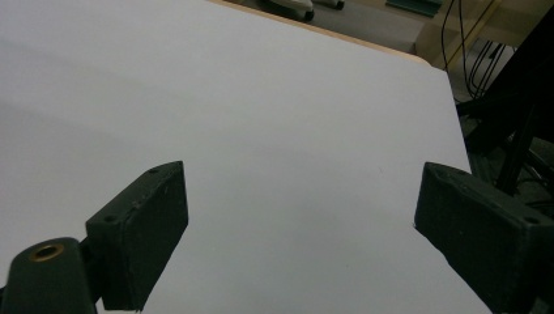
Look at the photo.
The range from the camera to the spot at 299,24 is 42 centimeters.
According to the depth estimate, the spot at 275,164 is 22 centimeters from the camera.
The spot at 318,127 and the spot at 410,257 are 12 centimeters apart.
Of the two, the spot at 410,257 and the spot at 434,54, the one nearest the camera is the spot at 410,257.
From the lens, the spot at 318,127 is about 25 centimeters away.
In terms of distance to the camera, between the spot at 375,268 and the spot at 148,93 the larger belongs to the spot at 148,93.
